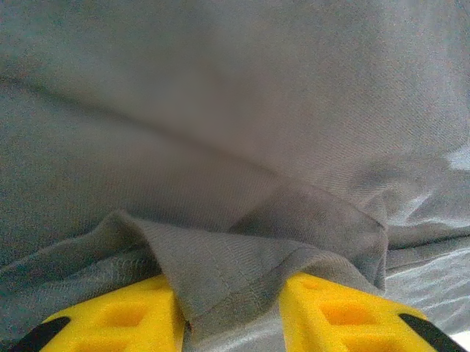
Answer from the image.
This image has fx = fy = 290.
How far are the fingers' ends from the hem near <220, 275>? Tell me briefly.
1.4 cm from the fingertips.

